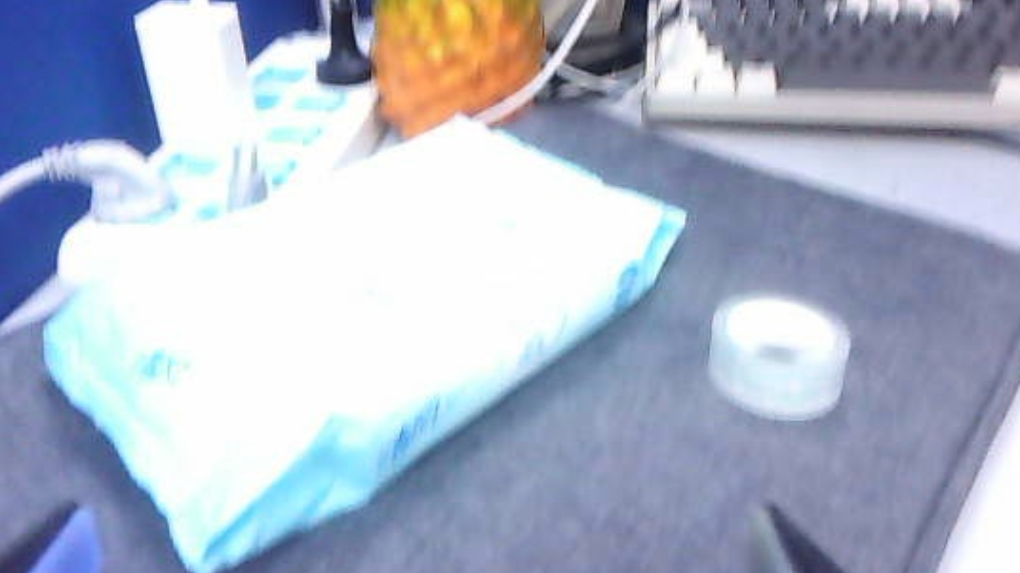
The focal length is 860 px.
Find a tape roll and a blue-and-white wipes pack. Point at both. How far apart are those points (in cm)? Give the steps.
Tape roll: at (781, 356), depth ≈ 30.4 cm
Blue-and-white wipes pack: at (353, 328), depth ≈ 26.9 cm
Gap in the image plane ≈ 14.5 cm
Depth gap = 30.4 − 26.9 = 3.5 cm
Total distance = √(gap in the image plane² + depth gap²) = √(14.5² + 3.5²) = 14.9 cm
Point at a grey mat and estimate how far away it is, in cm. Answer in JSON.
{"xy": [676, 433], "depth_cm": 28.3}
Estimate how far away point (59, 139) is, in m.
0.411
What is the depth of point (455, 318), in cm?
27.7
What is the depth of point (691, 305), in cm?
34.4
